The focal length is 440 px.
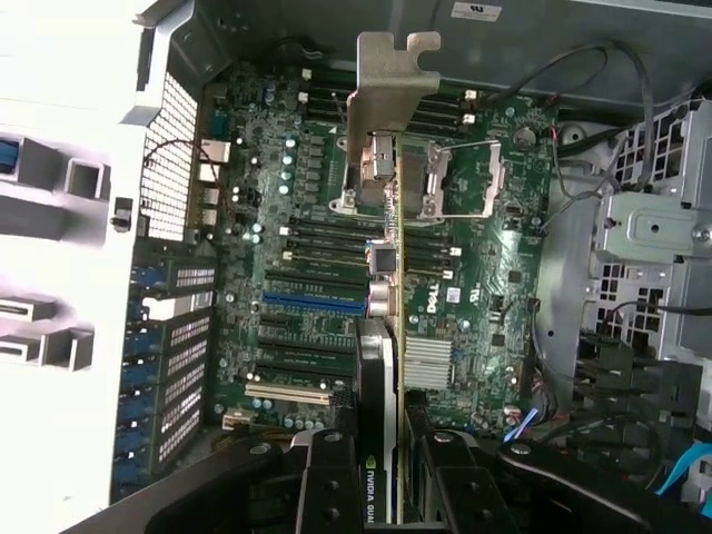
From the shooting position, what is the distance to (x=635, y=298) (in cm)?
35.3

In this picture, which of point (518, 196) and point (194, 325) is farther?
point (518, 196)

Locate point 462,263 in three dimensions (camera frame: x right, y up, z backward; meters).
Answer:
(0.096, 0.009, -0.392)

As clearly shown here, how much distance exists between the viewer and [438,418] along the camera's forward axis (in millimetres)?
393

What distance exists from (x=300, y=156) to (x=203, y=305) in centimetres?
15.4

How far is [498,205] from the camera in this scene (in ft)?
1.287

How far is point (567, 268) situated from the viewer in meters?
0.409

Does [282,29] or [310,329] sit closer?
[282,29]

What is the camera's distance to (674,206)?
317 millimetres

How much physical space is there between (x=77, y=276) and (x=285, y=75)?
0.266 m

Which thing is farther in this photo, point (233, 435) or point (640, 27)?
point (233, 435)

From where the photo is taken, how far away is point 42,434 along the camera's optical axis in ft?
1.339

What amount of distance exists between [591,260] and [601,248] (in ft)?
0.336

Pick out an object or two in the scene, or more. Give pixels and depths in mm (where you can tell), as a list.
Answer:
- green motherboard (478, 256): 392 mm
- bracket (391, 89)
- gpu (381, 333)

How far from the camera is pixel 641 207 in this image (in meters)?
0.314

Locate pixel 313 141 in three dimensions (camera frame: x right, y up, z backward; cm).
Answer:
(-3.7, 11.5, -38.5)

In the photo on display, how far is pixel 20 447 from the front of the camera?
408mm

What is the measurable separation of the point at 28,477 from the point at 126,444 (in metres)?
0.234
